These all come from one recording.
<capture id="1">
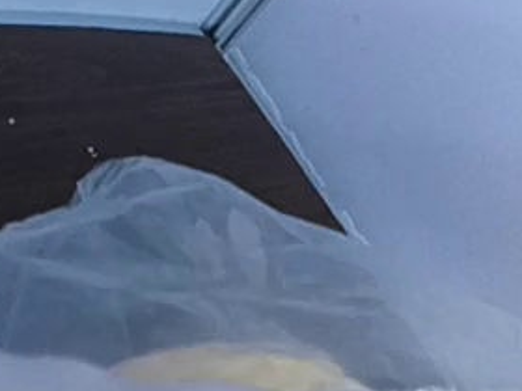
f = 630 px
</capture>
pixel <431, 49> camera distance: 549mm.
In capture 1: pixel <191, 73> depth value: 550mm.
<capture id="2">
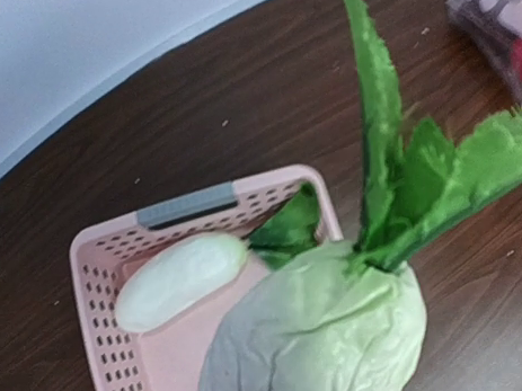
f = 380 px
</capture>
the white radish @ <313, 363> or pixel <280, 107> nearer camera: The white radish @ <313, 363>.
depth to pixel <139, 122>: 411mm.
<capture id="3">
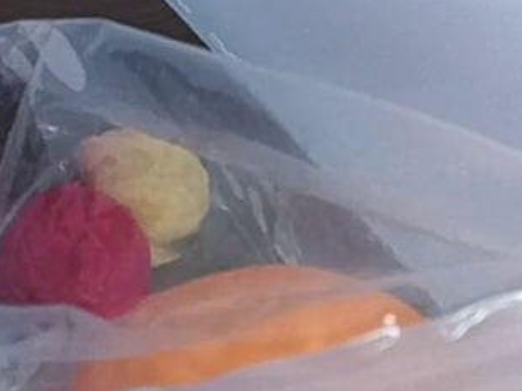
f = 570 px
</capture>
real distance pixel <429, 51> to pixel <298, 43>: 126mm.
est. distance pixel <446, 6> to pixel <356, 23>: 85mm.
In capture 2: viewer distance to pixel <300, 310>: 74mm.
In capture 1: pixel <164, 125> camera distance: 479mm.
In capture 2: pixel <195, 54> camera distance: 435mm.
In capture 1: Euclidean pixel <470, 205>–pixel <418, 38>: 160mm.
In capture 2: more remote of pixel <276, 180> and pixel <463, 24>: Pixel <463, 24>.
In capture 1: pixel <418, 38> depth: 556mm.
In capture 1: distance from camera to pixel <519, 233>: 522mm.
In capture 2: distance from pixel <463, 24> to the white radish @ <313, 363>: 510mm.
